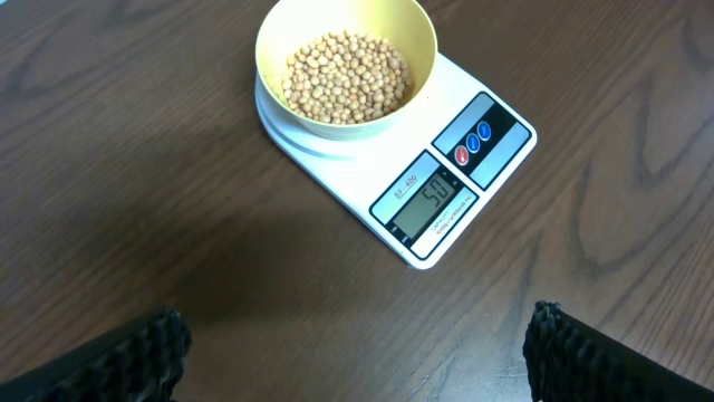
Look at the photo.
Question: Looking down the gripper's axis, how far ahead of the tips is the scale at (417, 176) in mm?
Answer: 182

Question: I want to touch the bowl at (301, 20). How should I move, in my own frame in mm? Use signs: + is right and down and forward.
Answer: [-42, -75, +225]

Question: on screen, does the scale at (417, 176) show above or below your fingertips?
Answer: above

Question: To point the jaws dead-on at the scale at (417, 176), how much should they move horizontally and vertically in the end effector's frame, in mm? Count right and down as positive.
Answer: [+44, +31]

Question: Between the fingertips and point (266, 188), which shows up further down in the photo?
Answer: the fingertips

